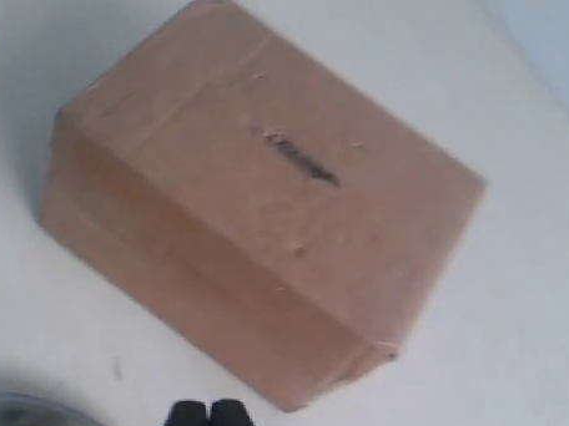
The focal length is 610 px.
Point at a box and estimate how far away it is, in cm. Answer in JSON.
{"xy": [256, 201], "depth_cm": 28.9}
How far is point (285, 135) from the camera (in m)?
0.312
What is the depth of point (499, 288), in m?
0.459
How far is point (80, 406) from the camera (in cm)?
32.8
